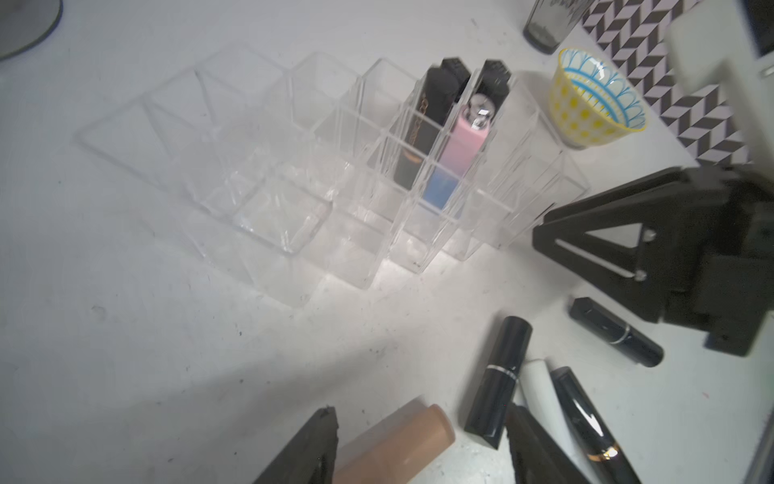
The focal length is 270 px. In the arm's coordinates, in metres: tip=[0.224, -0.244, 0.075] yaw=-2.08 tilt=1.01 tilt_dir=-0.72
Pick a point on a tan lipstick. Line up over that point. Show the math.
Tan lipstick: at (393, 448)
Where the gripper would land: (372, 416)
Error right in the picture: about 0.009 m
Error up in the picture: about -0.013 m
Picture right, in the arm's axes = (cos(yaw), sin(yaw)) = (cos(-2.08), sin(-2.08)) = (-0.487, -0.873)
Picture up, in the arm's axes = (-sin(yaw), cos(yaw)) = (0.873, -0.487)
Move = error right * picture right + error up * picture up = 0.009 * (-0.487, -0.873) + (-0.013) * (0.873, -0.487) = (-0.016, -0.002) m
Target = tip + move = (0.224, -0.244) + (-0.016, -0.002) = (0.208, -0.246) m
Distance to move = sqrt((-0.016)^2 + (-0.002)^2) = 0.016 m
Lined up to begin with (within 0.02 m)? 0.016 < 0.02, so yes
